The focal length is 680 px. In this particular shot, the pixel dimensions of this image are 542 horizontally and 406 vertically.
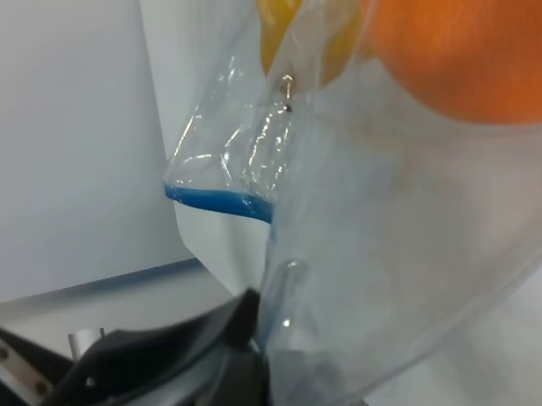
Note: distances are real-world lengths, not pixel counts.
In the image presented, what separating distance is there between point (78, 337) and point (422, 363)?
1.083 m

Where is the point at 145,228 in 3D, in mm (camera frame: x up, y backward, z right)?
(-33, -876, -164)

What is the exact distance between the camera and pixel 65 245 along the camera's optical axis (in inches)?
33.21

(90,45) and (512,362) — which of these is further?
(90,45)

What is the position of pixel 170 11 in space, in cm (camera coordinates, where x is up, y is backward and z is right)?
(18.5, -66.1, -9.7)

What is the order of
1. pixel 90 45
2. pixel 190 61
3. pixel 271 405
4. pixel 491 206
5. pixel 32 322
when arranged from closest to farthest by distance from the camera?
1. pixel 271 405
2. pixel 491 206
3. pixel 190 61
4. pixel 90 45
5. pixel 32 322

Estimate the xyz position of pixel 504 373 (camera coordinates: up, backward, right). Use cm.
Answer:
(-7.4, -29.7, 10.1)

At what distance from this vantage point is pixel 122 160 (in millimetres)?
837

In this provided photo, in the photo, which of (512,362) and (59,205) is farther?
(59,205)

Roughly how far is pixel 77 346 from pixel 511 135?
3.931 ft

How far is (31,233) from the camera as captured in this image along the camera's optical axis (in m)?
0.822

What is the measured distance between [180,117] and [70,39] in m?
0.179

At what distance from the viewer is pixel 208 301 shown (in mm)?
1402

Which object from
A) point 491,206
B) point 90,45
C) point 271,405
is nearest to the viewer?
point 271,405

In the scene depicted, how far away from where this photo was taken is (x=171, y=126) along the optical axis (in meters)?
0.750

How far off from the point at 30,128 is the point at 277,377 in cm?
74.7

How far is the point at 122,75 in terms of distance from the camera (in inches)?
31.81

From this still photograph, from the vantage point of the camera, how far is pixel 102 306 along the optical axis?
132.7cm

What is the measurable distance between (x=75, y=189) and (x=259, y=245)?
0.358 m

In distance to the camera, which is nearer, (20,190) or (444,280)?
(444,280)

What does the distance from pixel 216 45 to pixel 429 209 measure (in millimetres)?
300

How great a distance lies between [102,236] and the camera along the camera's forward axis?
2.815 ft

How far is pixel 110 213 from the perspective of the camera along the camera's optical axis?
0.852m
